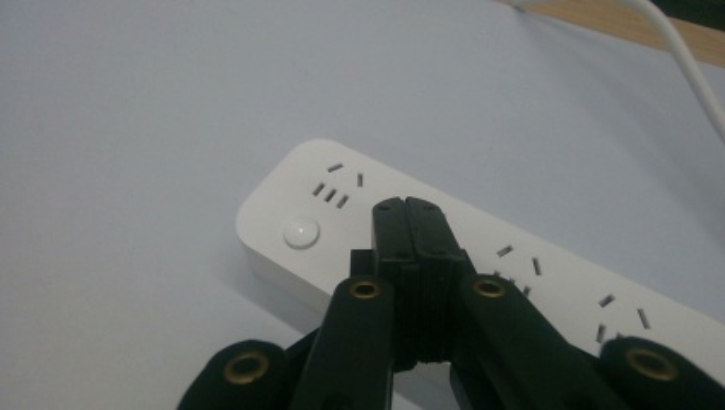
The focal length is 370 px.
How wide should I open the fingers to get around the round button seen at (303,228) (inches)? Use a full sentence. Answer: The span of the round button seen at (303,228) from edge to edge is 0.6 inches.
